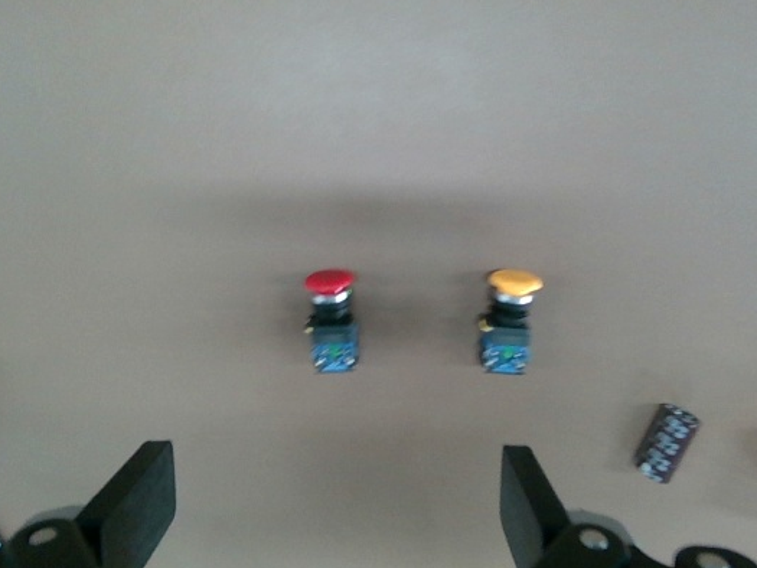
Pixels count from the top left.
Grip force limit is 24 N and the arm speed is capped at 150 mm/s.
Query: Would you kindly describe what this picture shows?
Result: Two push-button switches, one with a red top and one with a yellow-orange top, stand out on a plain greyish surface with a small dark patterned object to the right and black gripper fingers at the bottom edge.
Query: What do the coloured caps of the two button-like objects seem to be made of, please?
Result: Plastic
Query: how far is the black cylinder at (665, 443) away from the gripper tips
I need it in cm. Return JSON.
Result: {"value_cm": 40.8}
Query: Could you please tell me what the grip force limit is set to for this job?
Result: 24 N
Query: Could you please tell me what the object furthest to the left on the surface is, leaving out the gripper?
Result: A red-topped push-button switch
